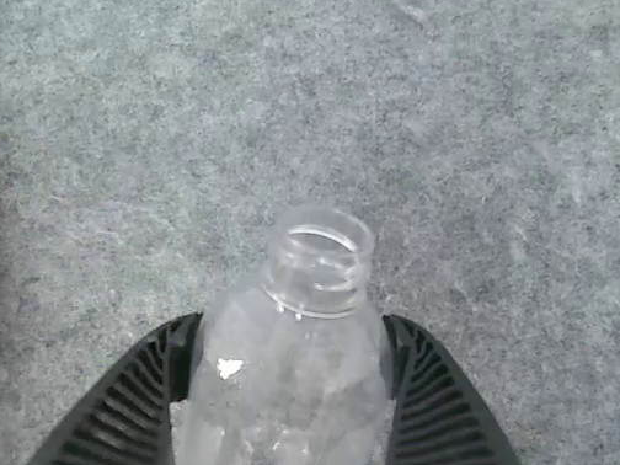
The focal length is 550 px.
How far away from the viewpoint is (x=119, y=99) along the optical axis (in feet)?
0.80

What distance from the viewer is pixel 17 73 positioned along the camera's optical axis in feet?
0.83

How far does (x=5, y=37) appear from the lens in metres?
0.26

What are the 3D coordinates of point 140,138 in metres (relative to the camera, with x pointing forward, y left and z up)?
(0.238, 0.072, 0.040)

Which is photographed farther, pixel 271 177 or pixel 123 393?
pixel 271 177

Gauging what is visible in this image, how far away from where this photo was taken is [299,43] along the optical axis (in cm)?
24.8

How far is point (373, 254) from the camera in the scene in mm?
216

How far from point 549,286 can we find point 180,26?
19.3 cm

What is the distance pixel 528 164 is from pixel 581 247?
0.04 meters

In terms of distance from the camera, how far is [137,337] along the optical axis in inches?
8.29

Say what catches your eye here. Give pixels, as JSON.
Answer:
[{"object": "clear bottle", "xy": [302, 352]}]

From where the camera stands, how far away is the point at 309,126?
23.5 centimetres

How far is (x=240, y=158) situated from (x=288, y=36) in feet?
0.20

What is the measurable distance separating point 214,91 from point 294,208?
0.215 ft

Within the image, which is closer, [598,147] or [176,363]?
[176,363]

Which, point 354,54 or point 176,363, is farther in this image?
point 354,54

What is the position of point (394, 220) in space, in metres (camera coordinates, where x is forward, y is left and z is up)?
(0.220, -0.033, 0.005)

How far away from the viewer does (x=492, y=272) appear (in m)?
0.21
